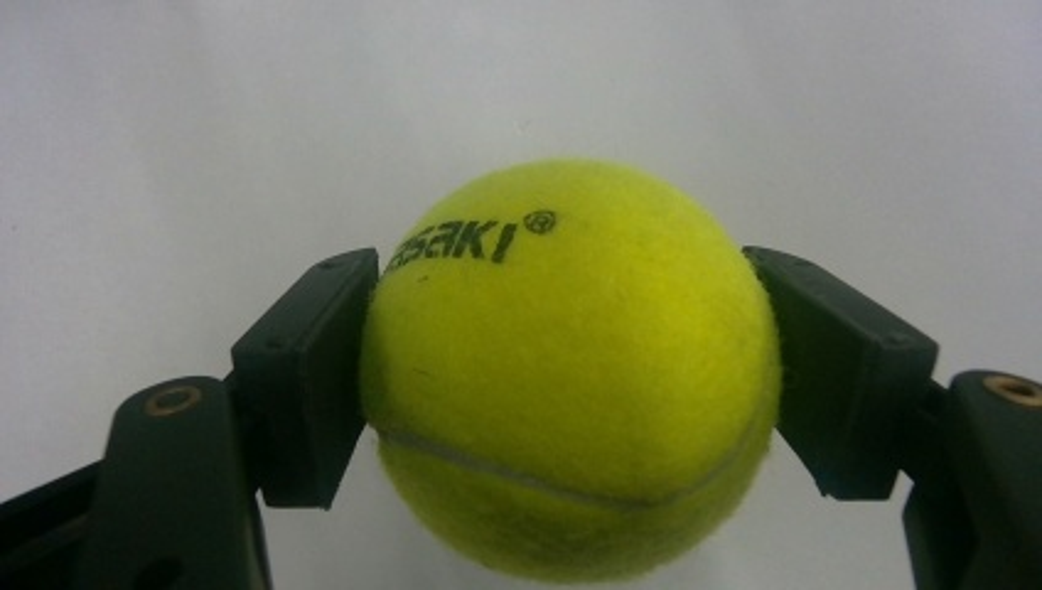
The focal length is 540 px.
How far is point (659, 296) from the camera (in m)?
0.068
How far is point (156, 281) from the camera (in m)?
0.185
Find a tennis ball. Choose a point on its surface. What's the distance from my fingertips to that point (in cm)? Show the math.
Where the fingertips would meet: pixel (562, 325), depth ≈ 11.2 cm
Tennis ball: pixel (568, 377), depth ≈ 6.6 cm
Forward = object depth − fingertip depth = 6.6 − 11.2 = -4.6 cm
Right of the fingertips ≈ -0.3 cm
Down from the fingertips ≈ 0.4 cm
Straight-line distance = √(forward² + right² + down²) = √((-4.6)² + (-0.3)² + 0.4²) = 4.6 cm
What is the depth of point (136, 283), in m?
0.185
